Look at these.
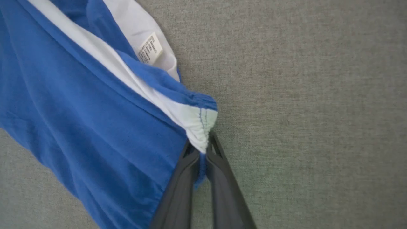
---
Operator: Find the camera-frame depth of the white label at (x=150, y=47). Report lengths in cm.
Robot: ~12.9cm
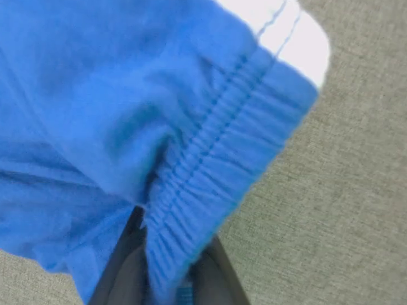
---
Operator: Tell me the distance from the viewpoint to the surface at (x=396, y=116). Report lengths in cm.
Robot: ~13.8cm
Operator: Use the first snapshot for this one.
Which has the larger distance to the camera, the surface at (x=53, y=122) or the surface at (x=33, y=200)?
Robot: The surface at (x=33, y=200)
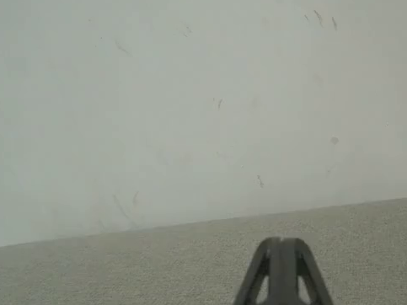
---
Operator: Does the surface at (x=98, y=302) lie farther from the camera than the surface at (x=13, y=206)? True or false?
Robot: False
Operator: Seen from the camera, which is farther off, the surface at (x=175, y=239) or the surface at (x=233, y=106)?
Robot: The surface at (x=233, y=106)
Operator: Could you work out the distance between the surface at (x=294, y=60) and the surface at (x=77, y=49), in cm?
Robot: ~31.7cm
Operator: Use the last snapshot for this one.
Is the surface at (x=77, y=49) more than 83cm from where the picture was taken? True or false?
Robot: False
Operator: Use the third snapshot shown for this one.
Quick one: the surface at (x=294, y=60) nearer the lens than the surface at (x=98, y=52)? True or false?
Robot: True
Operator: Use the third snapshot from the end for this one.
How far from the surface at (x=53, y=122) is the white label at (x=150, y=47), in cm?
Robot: ~10.6cm
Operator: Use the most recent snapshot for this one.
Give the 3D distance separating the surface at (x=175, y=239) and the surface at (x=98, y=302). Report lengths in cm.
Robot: ~12.3cm
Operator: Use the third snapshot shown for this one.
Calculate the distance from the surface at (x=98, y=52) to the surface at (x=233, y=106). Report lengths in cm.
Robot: ~20.9cm
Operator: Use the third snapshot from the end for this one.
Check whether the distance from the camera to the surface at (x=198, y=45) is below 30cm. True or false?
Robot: True
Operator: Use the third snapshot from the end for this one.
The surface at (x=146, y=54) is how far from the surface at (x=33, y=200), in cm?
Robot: ~20.7cm
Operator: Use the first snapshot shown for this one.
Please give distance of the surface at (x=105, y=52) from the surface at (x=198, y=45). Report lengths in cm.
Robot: ~7.3cm
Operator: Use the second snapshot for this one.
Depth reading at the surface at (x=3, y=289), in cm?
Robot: ~13.9cm
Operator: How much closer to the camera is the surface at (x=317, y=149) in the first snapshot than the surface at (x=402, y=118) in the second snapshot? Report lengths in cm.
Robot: 2.6cm
